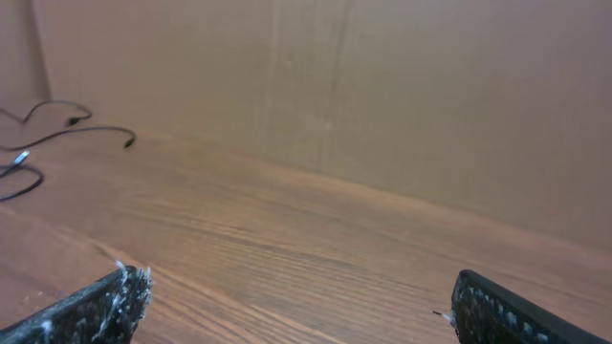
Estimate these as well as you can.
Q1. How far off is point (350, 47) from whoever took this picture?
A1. Its depth is about 57.7cm.

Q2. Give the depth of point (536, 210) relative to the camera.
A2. 56.9cm, roughly.

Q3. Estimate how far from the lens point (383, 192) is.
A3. Roughly 64.6cm.

